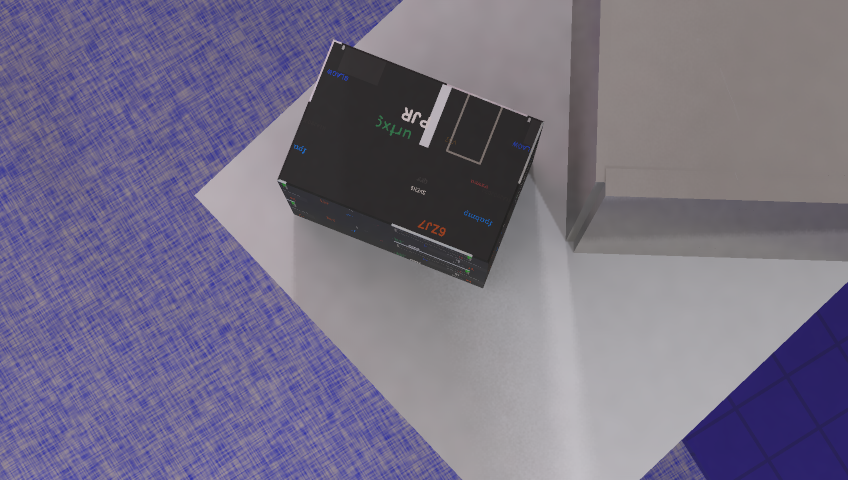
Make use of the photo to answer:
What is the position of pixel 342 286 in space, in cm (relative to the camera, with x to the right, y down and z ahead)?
(-3.5, 2.0, 140.2)

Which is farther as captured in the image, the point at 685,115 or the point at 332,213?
the point at 332,213

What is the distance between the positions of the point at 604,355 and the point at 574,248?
0.049 meters

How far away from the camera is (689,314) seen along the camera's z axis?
1.401 m

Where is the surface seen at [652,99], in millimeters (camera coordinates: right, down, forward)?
(81, -50, 1141)

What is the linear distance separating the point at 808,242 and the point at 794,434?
0.121m

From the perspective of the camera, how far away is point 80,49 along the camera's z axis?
216.1 cm

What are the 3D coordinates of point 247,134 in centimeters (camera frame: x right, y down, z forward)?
(-11.8, -7.0, 215.6)

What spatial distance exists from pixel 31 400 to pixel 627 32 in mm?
1068

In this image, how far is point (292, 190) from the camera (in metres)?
1.273

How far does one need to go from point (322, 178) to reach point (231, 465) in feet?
2.973

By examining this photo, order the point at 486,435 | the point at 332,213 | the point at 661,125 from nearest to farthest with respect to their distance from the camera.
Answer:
the point at 661,125, the point at 332,213, the point at 486,435

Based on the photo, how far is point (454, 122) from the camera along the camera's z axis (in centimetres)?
125.5

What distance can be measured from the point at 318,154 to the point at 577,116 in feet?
0.400

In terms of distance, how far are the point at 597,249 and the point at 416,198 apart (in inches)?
5.91

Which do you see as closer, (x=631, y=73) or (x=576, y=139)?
(x=631, y=73)

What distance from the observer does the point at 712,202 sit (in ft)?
3.772

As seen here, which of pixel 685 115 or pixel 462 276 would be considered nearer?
pixel 685 115

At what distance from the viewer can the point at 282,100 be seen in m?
2.158

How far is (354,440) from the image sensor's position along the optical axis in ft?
7.020

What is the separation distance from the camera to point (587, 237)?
1.319 meters

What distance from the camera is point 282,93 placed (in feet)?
7.081

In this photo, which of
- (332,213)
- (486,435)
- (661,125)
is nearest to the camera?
(661,125)
